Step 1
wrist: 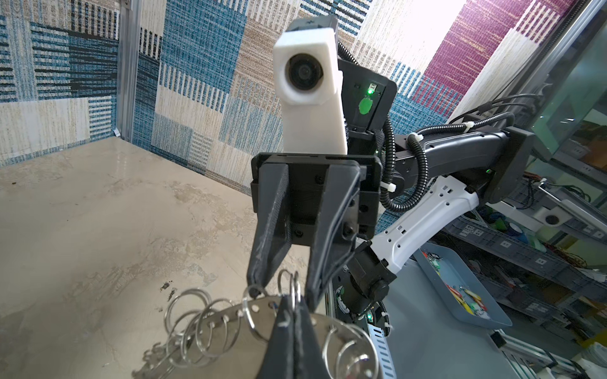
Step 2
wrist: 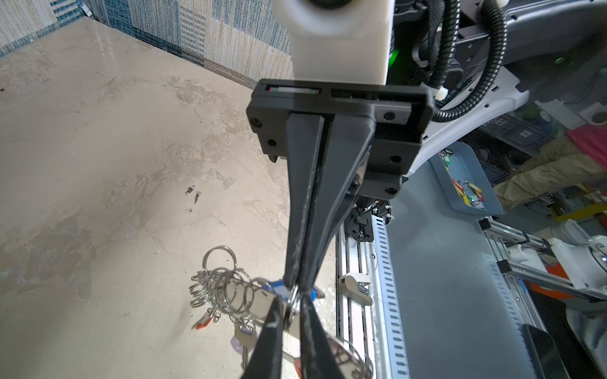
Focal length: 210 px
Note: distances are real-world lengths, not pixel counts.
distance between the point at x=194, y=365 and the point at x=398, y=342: 0.346 m
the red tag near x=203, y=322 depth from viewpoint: 0.304 m
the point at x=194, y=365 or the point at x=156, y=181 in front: The point at x=194, y=365
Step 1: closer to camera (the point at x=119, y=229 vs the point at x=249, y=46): The point at x=119, y=229
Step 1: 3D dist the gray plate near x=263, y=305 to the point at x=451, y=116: 0.729 m
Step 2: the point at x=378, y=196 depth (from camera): 0.151 m
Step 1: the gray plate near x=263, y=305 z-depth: 0.101 m
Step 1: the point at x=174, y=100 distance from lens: 0.665 m
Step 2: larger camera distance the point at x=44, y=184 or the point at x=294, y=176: The point at x=44, y=184
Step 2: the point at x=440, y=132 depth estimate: 0.354 m
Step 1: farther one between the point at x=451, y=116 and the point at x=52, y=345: The point at x=451, y=116
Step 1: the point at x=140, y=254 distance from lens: 0.392 m
